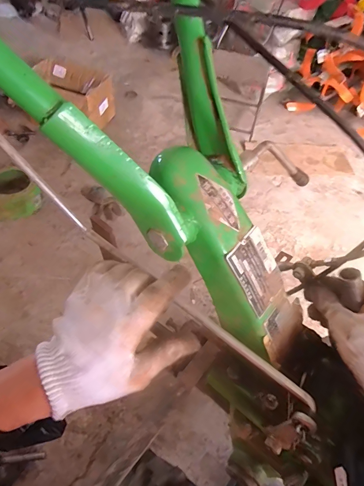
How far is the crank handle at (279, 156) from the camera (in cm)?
44.6
